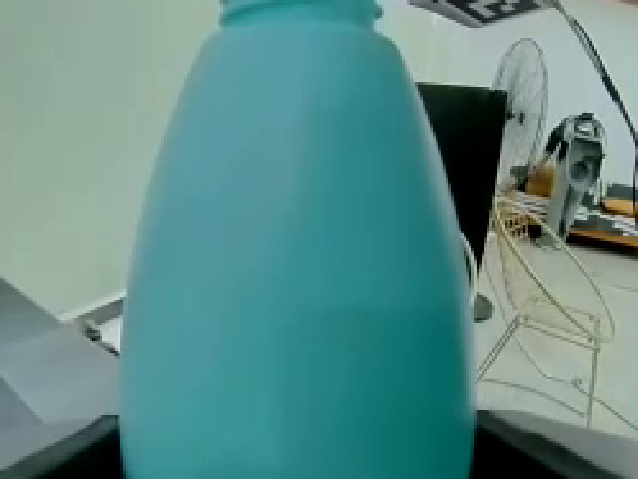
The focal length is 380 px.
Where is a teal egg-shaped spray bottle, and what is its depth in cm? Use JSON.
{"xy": [303, 341], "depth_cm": 6.5}
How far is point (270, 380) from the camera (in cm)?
6.4
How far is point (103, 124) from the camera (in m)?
0.74
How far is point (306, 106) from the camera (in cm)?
7.0
